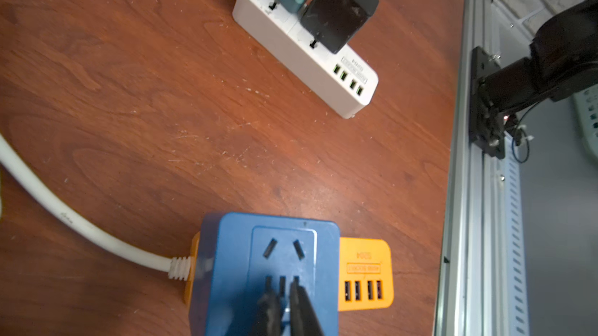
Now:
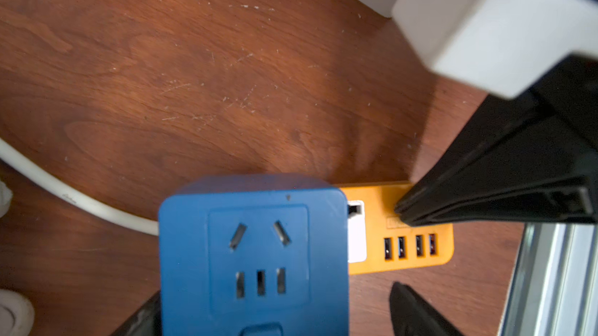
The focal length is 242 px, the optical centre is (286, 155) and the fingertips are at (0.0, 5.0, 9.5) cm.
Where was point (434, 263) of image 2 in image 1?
[380, 306]
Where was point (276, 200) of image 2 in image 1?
[297, 225]
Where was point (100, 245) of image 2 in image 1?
[78, 273]
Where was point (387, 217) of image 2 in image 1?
[347, 264]
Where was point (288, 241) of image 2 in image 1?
[302, 256]
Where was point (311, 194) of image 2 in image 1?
[319, 223]
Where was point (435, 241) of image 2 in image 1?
[381, 287]
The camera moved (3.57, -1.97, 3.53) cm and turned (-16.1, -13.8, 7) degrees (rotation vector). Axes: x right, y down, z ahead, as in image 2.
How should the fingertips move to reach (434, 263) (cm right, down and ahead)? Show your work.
Same point in image 1: (380, 306)
Lens distortion: small, but non-square pixels can throw off triangulation
Depth by eye: about 15.5 cm
Right of the camera: about 9.5 cm
Down from the camera: about 6.5 cm
From the fingertips = (right, down, depth) - fingertips = (9.5, 6.5, 15.5) - (0.0, 5.0, 9.5) = (9.5, 1.5, 6.0) cm
Between the fingers? no
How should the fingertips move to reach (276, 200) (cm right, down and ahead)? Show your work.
Same point in image 1: (297, 225)
Lens distortion: small
With the camera's turn undone = (297, 225) rotated by (16.1, 13.8, -7) degrees = (360, 151)
Shift in x = 360 - 276 = 84 px
Pixels from centre = 360 - 286 = 74 px
Depth = (focal length * move right - pixels from centre * move ahead) / shift = (242 * 3.57 - 74 * 3.53) / 84 = (863.94 - 261.22) / 84 = 602.72 / 84 = 7.2 cm
Right of the camera = (x - centre x) * depth / focal length = (276 - 286) * 7.2 / 242 = -0.3 cm
Down from the camera = (y - centre y) * depth / focal length = (200 - 155) * 7.2 / 242 = 1.3 cm
From the fingertips = (right, down, depth) - fingertips = (-0.3, 1.3, 7.2) - (0.0, 5.0, 9.5) = (-0.3, -3.7, -2.3) cm
Between the fingers? no
